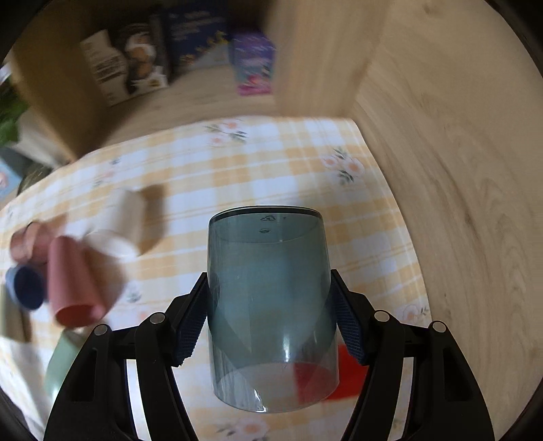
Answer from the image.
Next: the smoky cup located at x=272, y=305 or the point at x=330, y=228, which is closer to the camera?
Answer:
The smoky cup located at x=272, y=305 is closer to the camera.
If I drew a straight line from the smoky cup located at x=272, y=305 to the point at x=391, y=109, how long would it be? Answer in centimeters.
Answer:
31.2 cm
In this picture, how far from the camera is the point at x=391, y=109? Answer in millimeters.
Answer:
Roughly 235 mm from the viewpoint.
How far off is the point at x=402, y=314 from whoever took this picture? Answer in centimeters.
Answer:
21.4 cm or so.
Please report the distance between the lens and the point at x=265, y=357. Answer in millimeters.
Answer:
Around 73 mm.
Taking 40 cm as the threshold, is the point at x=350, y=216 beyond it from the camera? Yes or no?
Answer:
No
